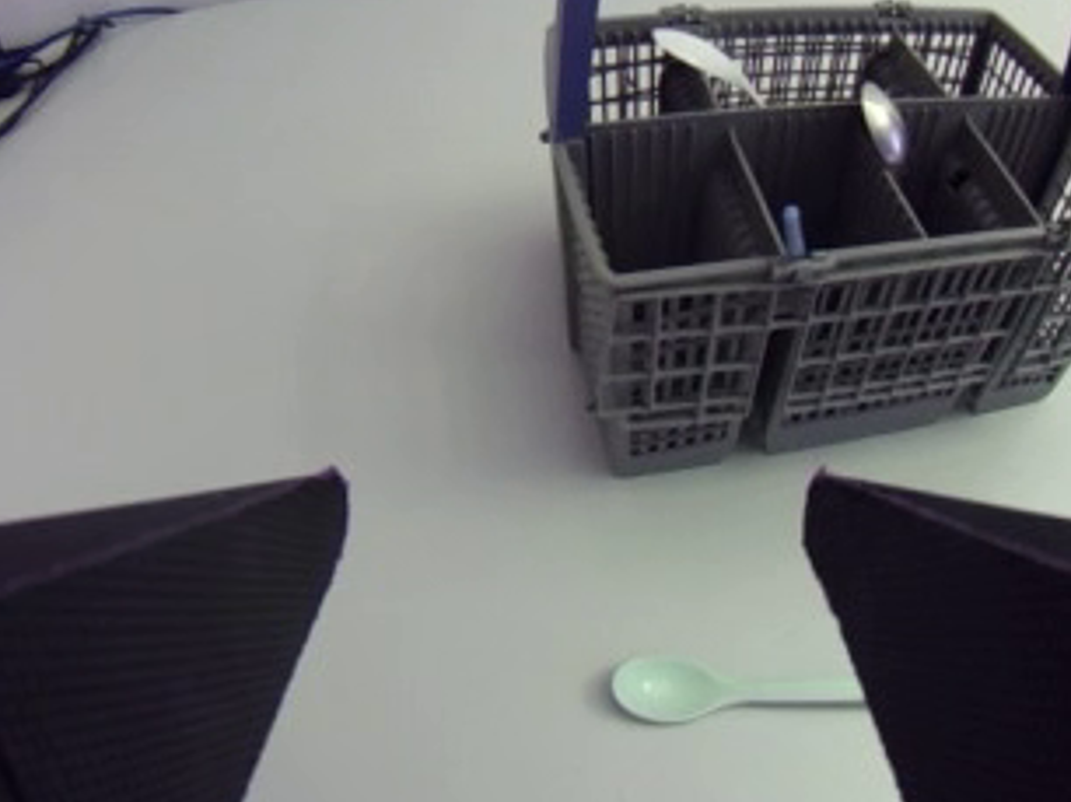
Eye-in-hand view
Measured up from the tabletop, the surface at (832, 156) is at 10 cm.
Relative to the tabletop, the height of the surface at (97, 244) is 0 cm.
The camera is 28 cm above the tabletop.
